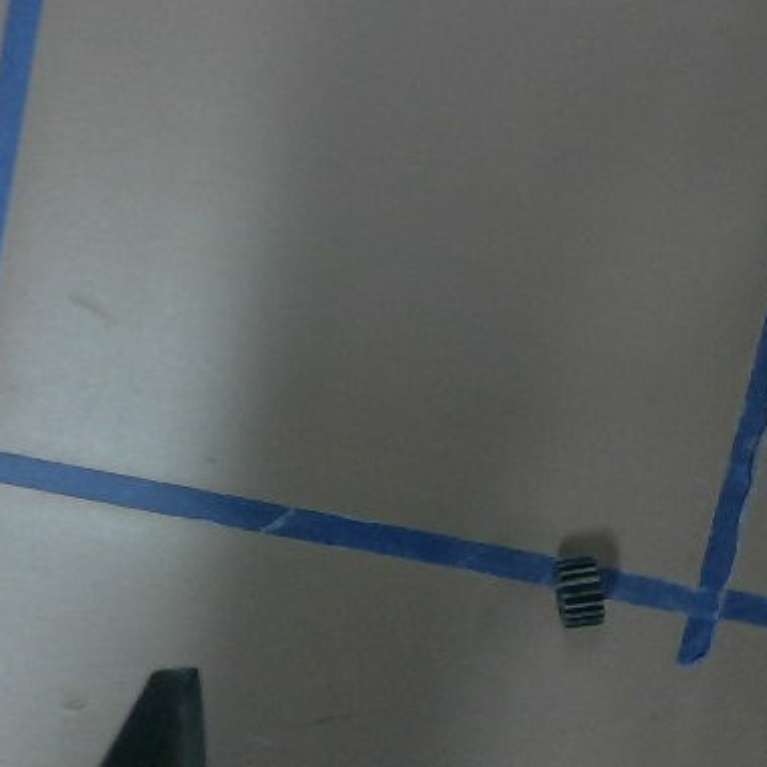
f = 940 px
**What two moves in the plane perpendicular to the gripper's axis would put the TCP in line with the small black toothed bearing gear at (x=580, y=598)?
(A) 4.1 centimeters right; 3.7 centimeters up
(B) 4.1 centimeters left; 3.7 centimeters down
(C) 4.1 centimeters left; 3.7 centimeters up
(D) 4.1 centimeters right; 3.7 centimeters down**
D

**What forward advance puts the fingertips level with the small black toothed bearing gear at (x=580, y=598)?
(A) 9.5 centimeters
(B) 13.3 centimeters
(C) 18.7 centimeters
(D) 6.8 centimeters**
B

